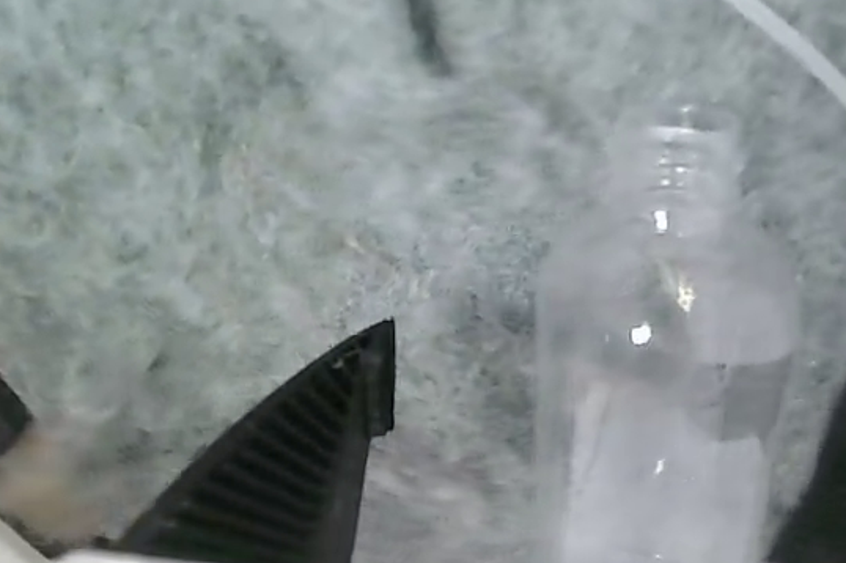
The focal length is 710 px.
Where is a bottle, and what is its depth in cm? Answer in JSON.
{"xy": [669, 293], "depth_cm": 13.8}
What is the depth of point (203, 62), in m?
0.12
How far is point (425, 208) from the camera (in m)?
0.13
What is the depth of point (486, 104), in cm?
12.4
